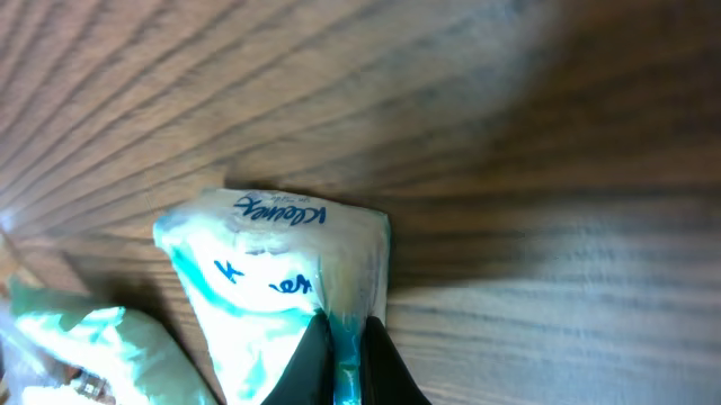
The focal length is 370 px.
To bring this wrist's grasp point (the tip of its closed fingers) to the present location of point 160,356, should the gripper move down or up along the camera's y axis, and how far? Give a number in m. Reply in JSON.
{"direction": "down", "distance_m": 0.037}

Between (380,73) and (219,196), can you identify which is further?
(219,196)

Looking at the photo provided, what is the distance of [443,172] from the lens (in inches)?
2.99

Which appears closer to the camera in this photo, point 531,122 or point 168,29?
point 531,122

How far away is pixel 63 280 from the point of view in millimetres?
211

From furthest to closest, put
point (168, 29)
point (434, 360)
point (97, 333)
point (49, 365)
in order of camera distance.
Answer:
point (49, 365) > point (97, 333) > point (434, 360) > point (168, 29)

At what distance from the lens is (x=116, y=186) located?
0.13m

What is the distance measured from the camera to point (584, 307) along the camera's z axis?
3.07 inches

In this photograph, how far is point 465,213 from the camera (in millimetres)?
78

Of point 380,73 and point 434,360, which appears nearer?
point 380,73

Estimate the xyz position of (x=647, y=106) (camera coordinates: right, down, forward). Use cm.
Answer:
(4.5, -1.5, 5.6)

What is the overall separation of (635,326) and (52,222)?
0.23m

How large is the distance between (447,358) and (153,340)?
131mm

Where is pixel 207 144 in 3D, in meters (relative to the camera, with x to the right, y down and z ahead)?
(-0.042, -0.016, 0.101)

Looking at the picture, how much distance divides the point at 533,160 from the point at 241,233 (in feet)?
0.21

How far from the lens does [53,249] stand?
0.19 meters

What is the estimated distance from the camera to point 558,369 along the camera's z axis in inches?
3.53

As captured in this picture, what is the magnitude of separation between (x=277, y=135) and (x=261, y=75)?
14 mm

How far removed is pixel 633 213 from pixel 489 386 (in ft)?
0.21

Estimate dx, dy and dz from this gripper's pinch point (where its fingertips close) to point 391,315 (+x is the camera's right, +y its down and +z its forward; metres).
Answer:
(0.010, -0.002, 0.011)

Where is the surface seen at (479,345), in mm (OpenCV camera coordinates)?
(33, 39, 97)

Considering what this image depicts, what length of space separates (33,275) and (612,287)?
0.988 feet

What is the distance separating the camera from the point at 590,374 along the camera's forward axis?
0.09m

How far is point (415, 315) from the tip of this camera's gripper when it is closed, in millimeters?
18

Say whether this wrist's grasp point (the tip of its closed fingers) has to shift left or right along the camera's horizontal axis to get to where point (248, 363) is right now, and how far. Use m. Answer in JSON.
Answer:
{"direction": "left", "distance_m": 0.033}

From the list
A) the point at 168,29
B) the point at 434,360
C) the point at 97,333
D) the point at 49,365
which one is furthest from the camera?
the point at 49,365

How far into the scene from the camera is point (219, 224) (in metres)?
0.09
